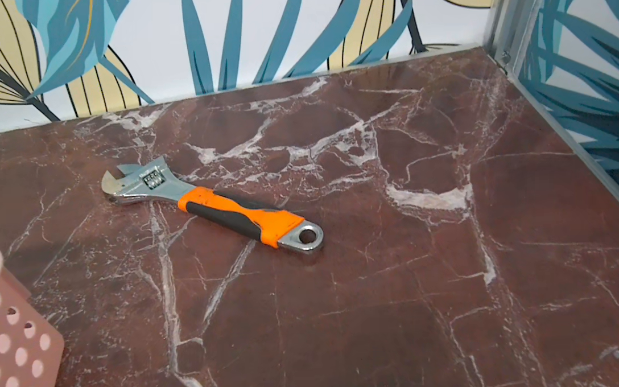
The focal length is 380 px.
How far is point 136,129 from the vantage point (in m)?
0.396

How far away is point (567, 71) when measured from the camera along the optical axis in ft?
1.328

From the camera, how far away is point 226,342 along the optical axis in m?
0.234

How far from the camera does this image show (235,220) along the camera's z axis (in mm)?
284

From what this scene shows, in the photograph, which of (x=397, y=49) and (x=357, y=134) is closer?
(x=357, y=134)

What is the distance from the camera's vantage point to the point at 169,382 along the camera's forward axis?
0.721 ft

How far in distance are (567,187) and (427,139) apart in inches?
4.43

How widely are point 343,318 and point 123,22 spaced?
35.9 cm

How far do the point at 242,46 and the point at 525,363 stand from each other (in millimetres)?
388

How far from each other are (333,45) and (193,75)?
6.43 inches

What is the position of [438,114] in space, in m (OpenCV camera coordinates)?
(0.121, -0.067, 0.368)

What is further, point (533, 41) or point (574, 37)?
point (533, 41)

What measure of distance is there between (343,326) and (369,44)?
1.104ft

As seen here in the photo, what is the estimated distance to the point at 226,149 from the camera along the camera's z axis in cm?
36.3

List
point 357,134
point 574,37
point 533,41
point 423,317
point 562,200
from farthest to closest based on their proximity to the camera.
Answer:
point 533,41
point 574,37
point 357,134
point 562,200
point 423,317

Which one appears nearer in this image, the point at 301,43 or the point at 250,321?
the point at 250,321

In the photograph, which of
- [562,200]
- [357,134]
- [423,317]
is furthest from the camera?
[357,134]

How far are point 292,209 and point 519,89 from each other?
25.4 cm

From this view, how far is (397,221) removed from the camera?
0.946 ft

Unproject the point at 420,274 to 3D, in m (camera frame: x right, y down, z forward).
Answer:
(0.075, 0.051, 0.256)

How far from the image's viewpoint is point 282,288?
25.7cm

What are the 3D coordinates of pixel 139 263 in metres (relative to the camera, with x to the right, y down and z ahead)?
(-0.127, 0.049, 0.281)

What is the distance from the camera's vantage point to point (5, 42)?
0.398 metres
